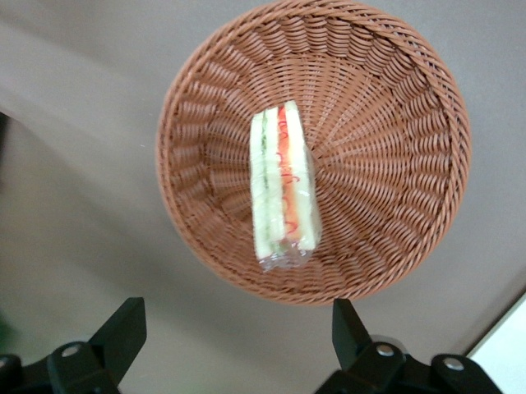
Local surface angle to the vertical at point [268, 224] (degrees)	52°
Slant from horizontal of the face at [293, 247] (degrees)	21°
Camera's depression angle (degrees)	71°
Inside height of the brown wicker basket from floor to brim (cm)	4.4 cm
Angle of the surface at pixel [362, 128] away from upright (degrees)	83°
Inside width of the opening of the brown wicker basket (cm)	27.4 cm
